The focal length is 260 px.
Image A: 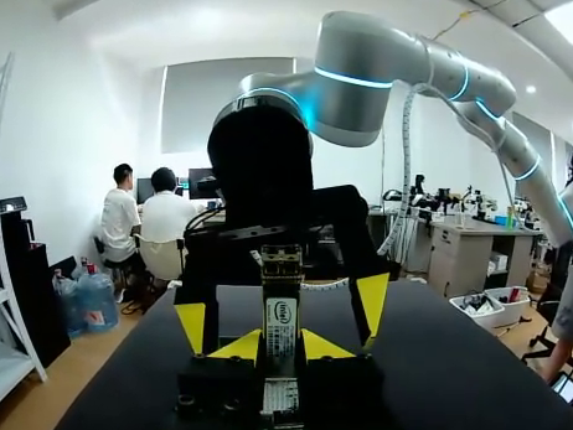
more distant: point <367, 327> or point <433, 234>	Point <433, 234>.
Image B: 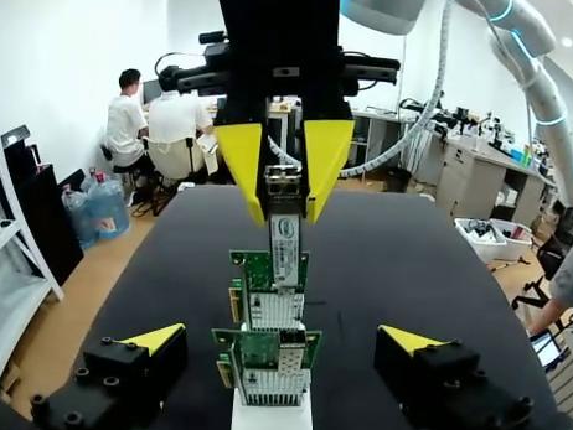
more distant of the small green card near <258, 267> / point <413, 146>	Point <413, 146>.
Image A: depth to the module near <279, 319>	0.1 m.
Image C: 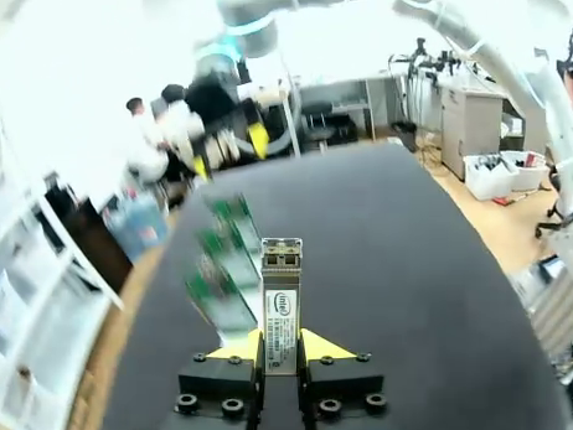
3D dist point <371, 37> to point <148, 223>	3.0 m.
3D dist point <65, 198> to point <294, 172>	1.7 m.
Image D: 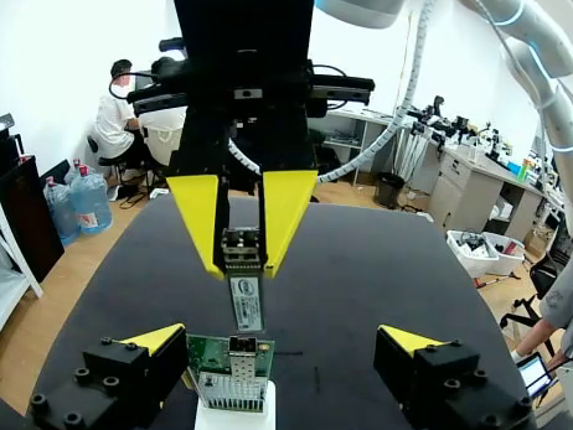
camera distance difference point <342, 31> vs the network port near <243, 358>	2.0 m.
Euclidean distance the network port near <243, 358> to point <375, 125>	2.6 m.
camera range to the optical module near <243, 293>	0.1 m.
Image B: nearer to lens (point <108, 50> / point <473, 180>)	Point <473, 180>.
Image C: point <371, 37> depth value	2.3 m.
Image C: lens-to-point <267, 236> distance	0.5 m.
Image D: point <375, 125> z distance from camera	2.4 m.
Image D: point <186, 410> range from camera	0.2 m.
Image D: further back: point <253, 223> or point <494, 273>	Point <494, 273>.
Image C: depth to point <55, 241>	1.2 m.
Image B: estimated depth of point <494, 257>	1.5 m.
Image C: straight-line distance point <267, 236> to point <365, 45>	2.8 m.
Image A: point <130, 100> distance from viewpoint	2.6 m.
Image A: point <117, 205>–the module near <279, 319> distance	2.3 m.
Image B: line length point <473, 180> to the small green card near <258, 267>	1.9 m.
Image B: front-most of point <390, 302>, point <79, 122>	Point <390, 302>.
